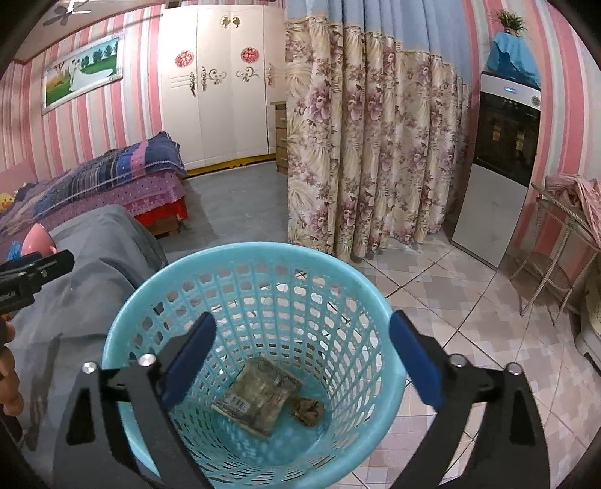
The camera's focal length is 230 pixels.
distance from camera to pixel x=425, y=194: 930 millimetres
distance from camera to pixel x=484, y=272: 941 millimetres
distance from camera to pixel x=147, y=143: 1326 millimetres
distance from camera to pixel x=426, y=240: 1200 millimetres
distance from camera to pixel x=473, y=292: 832 millimetres
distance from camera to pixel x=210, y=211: 1535 millimetres
